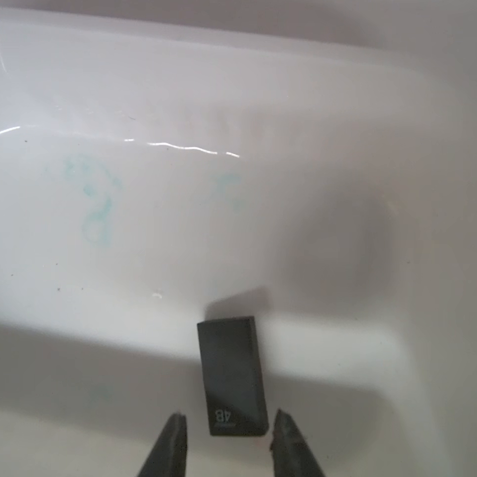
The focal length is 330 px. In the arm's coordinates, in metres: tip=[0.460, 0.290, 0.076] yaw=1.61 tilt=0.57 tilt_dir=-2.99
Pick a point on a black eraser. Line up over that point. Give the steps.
Black eraser: at (227, 336)
Going straight down, the gripper lands at: (236, 381)
Offset right in the image ≈ -0.004 m
Offset up in the image ≈ 0.017 m
Image right, in the arm's axes = (cos(yaw), sin(yaw)) = (cos(1.61), sin(1.61)) = (-0.039, 0.999)
Image up, in the arm's axes = (-sin(yaw), cos(yaw)) = (-0.999, -0.039)
Move = offset right × image right + offset up × image up = -0.004 × (-0.039, 0.999) + 0.017 × (-0.999, -0.039) = (-0.017, -0.005) m
Target = tip + move = (0.460, 0.290) + (-0.017, -0.005) = (0.443, 0.285) m
Length of the move = √((-0.017)² + (-0.005)²) = 0.018 m
Lined up before moving (within 0.02 m)? 0.018 < 0.02, so yes
